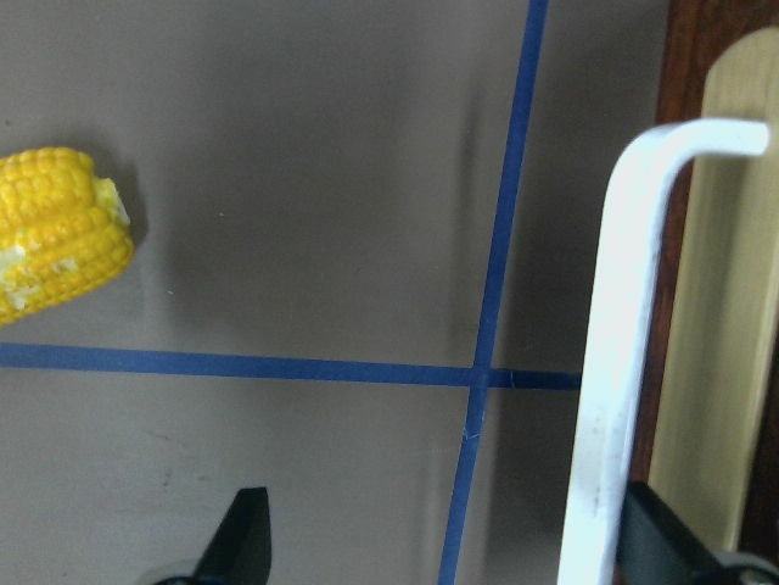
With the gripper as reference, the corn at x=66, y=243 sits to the left.
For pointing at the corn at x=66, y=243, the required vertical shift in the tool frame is up.
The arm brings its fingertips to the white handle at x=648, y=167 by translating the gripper 5.0 cm to the right, 9.0 cm up and 1.3 cm back.
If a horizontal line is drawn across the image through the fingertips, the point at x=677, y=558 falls below it.
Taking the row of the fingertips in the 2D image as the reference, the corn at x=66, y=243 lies above it.
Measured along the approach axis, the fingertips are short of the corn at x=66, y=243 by 3.2 cm.
